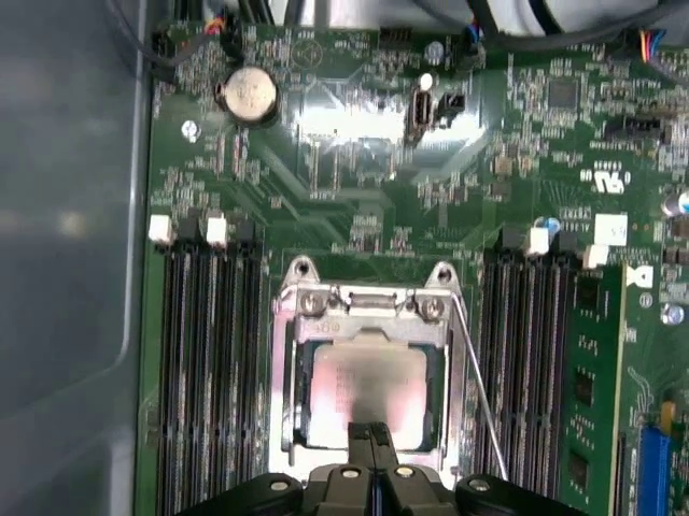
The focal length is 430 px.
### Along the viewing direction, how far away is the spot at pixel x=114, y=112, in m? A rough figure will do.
0.15 m

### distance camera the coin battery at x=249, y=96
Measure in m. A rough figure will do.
0.16 m

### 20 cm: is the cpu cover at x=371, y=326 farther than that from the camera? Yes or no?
No

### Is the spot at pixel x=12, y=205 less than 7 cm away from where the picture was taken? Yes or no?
No

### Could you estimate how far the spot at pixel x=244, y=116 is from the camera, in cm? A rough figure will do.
16 cm

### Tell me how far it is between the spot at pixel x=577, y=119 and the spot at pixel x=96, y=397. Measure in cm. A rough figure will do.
21 cm

